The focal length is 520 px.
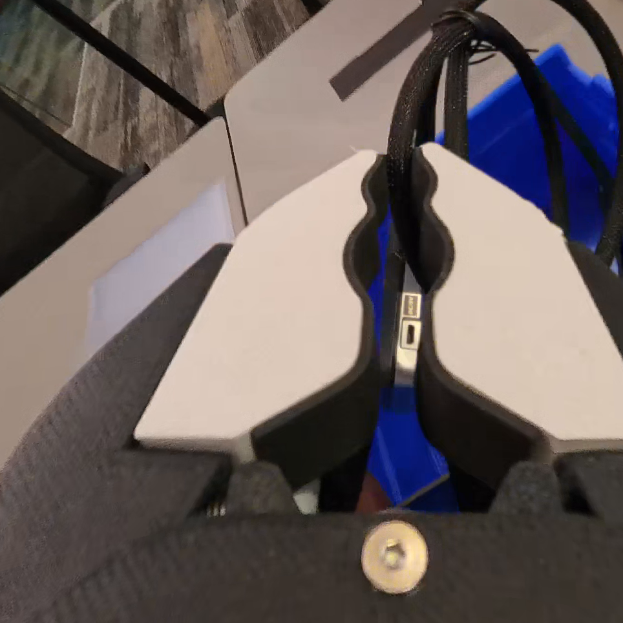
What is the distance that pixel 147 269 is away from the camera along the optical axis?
0.635 meters

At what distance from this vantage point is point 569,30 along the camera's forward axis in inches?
13.72

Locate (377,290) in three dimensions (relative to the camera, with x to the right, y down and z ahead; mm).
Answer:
(38, -14, 284)

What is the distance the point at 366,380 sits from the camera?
0.075 m

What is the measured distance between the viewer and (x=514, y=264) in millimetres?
84

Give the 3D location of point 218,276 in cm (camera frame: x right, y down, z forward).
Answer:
(-1.4, -0.7, 9.1)

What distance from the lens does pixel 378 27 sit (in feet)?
1.667

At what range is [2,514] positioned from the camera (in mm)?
69

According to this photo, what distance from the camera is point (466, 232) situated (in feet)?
0.301

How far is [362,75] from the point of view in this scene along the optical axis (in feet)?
1.631

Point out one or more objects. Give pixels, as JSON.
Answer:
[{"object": "thin black-and-silver switch", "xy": [409, 327]}]
